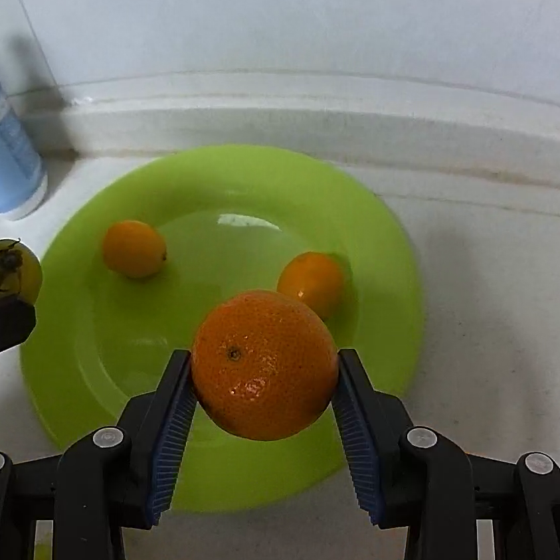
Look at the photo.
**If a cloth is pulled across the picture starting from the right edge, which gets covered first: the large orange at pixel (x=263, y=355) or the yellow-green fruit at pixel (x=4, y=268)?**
The large orange

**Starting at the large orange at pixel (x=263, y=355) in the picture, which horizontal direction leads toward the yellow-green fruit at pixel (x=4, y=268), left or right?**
Left

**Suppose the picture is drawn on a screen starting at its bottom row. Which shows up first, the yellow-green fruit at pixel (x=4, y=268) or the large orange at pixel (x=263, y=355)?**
The large orange

